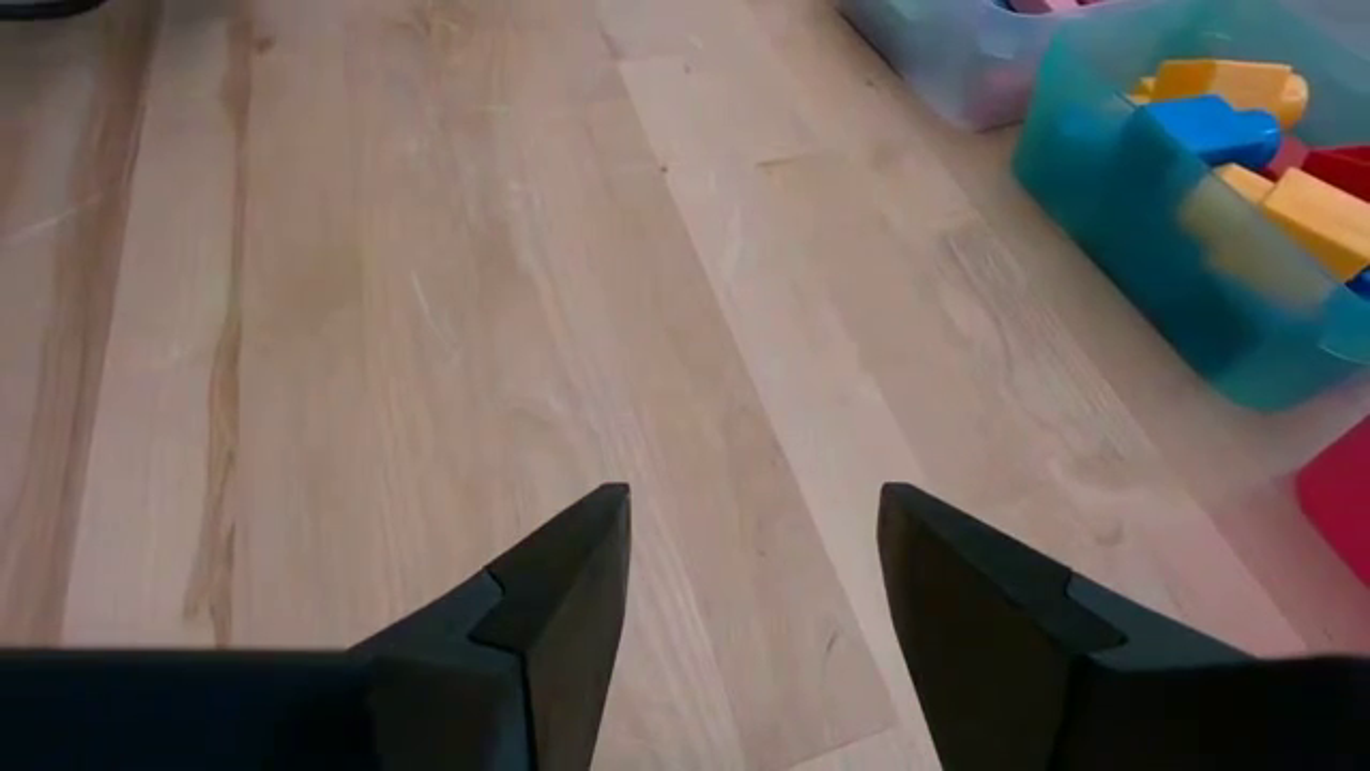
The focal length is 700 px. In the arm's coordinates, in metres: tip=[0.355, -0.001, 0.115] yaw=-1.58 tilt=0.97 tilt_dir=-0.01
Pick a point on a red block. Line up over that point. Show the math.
Red block: pixel (1334, 480)
Spot straight below the gripper: (725, 683)
Gap right in the picture ≈ 0.217 m
Gap up in the picture ≈ 0.066 m
Picture right, in the arm's axes = (cos(yaw), sin(yaw)) = (cos(-1.58), sin(-1.58)) = (-0.009, -1.000)
Picture up, in the arm's axes = (-sin(yaw), cos(yaw)) = (1.000, -0.009)
Move = gap right × picture right + gap up × picture up = 0.217 × (-0.009, -1.000) + 0.066 × (1.000, -0.009) = (0.064, -0.218) m
Goal = tip + move = (0.355, -0.001) + (0.064, -0.218) = (0.419, -0.219) m
Distance to move = √(0.064² + (-0.218)²) = 0.227 m
Lined up before moving (within 0.02 m)? 0.227 ≥ 0.02, so no
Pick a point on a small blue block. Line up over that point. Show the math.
Small blue block: pixel (1229, 135)
Spot straight below the gripper: (725, 683)
Gap right in the picture ≈ 0.200 m
Gap up in the picture ≈ 0.188 m
Picture right, in the arm's axes = (cos(yaw), sin(yaw)) = (cos(-1.58), sin(-1.58)) = (-0.009, -1.000)
Picture up, in the arm's axes = (-sin(yaw), cos(yaw)) = (1.000, -0.009)
Move = gap right × picture right + gap up × picture up = 0.200 × (-0.009, -1.000) + 0.188 × (1.000, -0.009) = (0.186, -0.202) m
Goal = tip + move = (0.355, -0.001) + (0.186, -0.202) = (0.541, -0.203) m
Distance to move = √(0.186² + (-0.202)²) = 0.275 m
Lined up before moving (within 0.02 m)? 0.275 ≥ 0.02, so no
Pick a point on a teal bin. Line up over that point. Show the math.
Teal bin: pixel (1264, 322)
Spot straight below the gripper: (725, 683)
Gap right in the picture ≈ 0.201 m
Gap up in the picture ≈ 0.118 m
Picture right, in the arm's axes = (cos(yaw), sin(yaw)) = (cos(-1.58), sin(-1.58)) = (-0.009, -1.000)
Picture up, in the arm's axes = (-sin(yaw), cos(yaw)) = (1.000, -0.009)
Move = gap right × picture right + gap up × picture up = 0.201 × (-0.009, -1.000) + 0.118 × (1.000, -0.009) = (0.116, -0.202) m
Goal = tip + move = (0.355, -0.001) + (0.116, -0.202) = (0.471, -0.203) m
Distance to move = √(0.116² + (-0.202)²) = 0.233 m
Lined up before moving (within 0.02 m)? 0.233 ≥ 0.02, so no
